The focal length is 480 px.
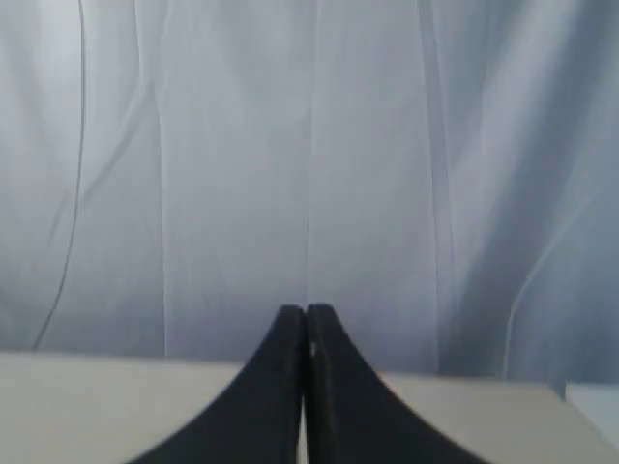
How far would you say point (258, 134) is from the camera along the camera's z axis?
0.758m

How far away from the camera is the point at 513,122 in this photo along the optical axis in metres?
0.730

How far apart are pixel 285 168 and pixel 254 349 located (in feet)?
1.011

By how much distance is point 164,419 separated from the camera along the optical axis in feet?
1.853

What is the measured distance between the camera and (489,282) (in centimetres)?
76.4

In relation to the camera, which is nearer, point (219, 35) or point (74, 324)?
point (219, 35)

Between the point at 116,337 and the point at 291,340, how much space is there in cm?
81.5

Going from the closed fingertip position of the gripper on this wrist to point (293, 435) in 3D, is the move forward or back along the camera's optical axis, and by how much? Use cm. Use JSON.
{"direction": "back", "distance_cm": 5.3}

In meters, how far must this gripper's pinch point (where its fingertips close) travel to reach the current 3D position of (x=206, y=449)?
0.061

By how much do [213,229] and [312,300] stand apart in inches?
7.95

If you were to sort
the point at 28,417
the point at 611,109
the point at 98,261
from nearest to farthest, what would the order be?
the point at 28,417, the point at 611,109, the point at 98,261

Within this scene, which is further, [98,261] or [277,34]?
[98,261]

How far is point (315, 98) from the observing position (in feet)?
2.438

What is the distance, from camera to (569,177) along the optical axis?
0.734 meters

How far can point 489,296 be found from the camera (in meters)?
0.766

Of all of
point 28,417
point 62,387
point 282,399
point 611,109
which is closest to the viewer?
point 282,399

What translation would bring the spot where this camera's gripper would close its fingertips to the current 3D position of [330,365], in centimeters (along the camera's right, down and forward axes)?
(0.5, -0.4, -3.4)

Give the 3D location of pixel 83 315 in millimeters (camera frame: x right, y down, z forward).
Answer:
(-383, 175, 820)

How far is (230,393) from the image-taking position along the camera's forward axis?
77 mm

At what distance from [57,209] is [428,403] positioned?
0.653 meters

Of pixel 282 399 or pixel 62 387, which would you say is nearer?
pixel 282 399

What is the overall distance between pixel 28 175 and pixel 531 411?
832 millimetres

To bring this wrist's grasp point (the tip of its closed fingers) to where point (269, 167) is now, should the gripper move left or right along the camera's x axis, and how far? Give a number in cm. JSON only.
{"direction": "left", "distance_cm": 6.2}

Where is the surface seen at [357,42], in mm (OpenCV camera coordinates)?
(74, -259, 724)

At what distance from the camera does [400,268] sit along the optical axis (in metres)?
0.773

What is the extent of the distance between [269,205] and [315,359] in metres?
0.688

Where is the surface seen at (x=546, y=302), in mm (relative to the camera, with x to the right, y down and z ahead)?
(377, 141, 759)
